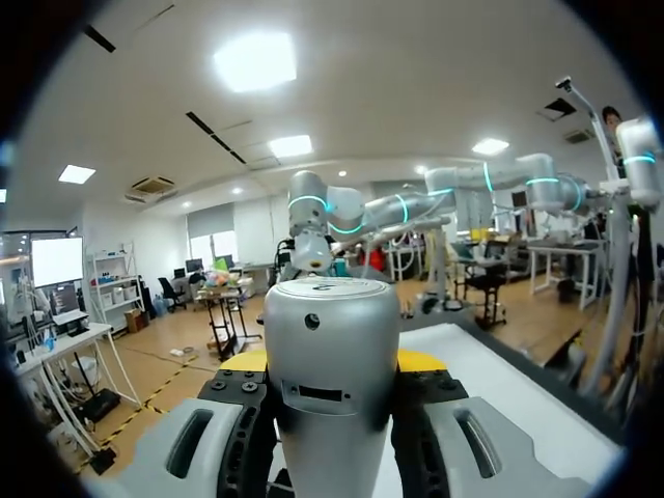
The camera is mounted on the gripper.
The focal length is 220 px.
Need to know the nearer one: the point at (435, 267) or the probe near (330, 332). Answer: The probe near (330, 332)
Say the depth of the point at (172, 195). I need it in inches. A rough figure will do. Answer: 139 in
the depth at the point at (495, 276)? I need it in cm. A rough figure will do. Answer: 205 cm
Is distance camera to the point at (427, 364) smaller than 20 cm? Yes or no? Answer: Yes
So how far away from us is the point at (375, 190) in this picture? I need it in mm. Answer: 4933 mm
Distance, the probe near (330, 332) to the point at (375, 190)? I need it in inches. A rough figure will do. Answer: 204 in
